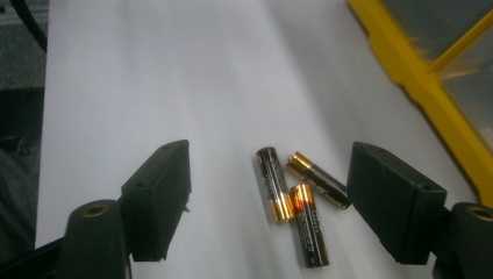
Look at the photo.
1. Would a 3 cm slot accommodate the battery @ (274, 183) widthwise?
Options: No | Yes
Yes
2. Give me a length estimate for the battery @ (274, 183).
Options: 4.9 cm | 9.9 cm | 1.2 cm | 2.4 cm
4.9 cm
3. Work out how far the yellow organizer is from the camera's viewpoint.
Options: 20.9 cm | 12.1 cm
20.9 cm
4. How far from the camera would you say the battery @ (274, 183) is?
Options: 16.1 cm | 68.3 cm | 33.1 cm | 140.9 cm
16.1 cm
